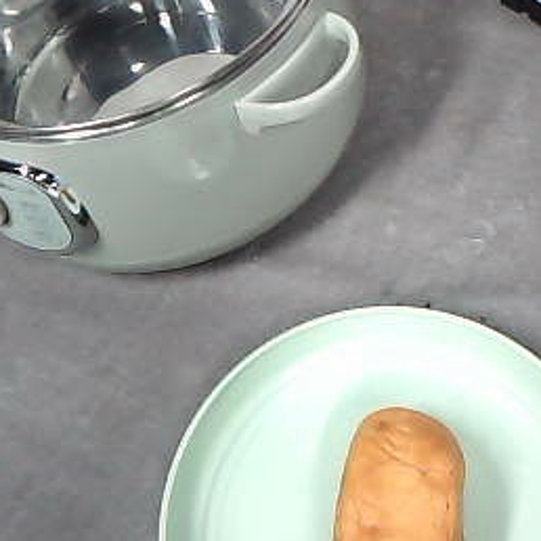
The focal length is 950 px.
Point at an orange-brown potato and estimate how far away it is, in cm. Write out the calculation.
Position in the image: (399, 506)
Endpoints: (337, 518), (463, 522)
Size in pixels = √((463 - 337)² + (522 - 518)²) = 126 px
Actual size ≈ 5.0 cm
Depth = focal length · actual size / size in pixels = 950 · 5.0 / 126 = 37.7 cm
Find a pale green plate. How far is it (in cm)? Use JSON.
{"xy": [254, 474], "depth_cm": 45.2}
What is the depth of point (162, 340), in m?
0.52
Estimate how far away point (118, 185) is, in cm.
46.3
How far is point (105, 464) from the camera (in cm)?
48.4
